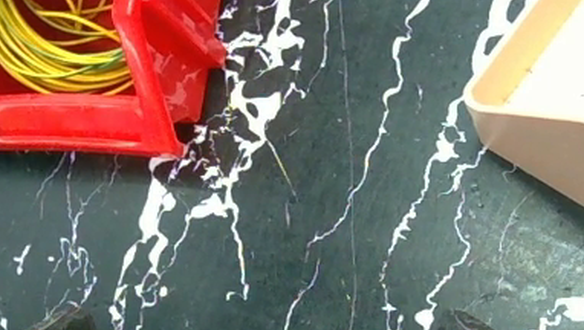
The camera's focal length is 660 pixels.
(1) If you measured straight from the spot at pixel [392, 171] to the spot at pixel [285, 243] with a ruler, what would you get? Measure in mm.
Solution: 56
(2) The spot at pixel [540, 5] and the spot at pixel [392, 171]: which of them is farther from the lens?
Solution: spot at pixel [392, 171]
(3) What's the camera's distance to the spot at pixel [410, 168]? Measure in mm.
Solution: 278
